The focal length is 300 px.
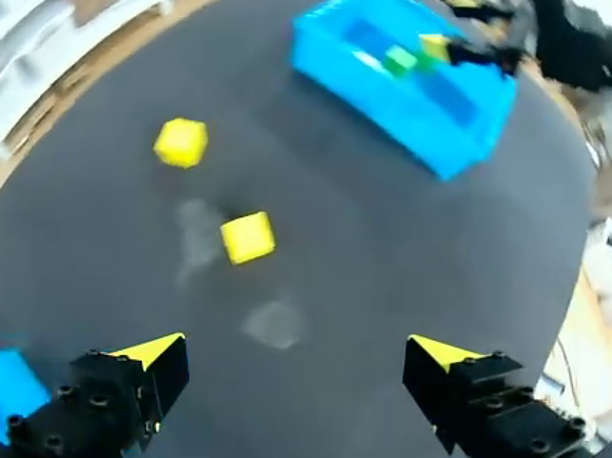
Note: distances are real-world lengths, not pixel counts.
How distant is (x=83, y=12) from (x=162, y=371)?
1636mm

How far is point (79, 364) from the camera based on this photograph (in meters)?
0.066

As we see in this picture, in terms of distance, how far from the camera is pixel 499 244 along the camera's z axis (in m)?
0.306

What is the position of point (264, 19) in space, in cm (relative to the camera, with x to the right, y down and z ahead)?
(-5.3, -28.4, 33.4)

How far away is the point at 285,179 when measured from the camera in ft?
0.930

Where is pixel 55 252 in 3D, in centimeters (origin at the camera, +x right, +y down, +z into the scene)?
(-25.6, 2.4, 22.9)

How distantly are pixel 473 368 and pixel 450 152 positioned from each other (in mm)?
243

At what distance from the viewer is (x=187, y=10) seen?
3.958 feet

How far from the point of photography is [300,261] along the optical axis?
0.878 ft

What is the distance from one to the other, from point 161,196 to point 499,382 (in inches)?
11.21

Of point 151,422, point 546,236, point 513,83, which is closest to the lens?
point 151,422

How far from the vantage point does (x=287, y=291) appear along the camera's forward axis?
0.260 m

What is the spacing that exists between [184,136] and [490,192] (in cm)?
34.7

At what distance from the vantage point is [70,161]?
0.826ft

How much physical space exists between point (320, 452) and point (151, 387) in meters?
0.227

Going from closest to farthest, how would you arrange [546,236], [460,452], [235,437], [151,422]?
[151,422]
[235,437]
[460,452]
[546,236]

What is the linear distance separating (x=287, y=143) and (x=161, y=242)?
0.155 metres

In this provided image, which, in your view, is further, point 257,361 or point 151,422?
point 257,361

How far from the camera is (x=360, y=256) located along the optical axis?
0.277 m

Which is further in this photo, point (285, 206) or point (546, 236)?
point (546, 236)

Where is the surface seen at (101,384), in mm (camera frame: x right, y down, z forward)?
(-57, 44, 62)

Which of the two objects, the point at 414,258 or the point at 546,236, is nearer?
the point at 414,258

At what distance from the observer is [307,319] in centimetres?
25.6
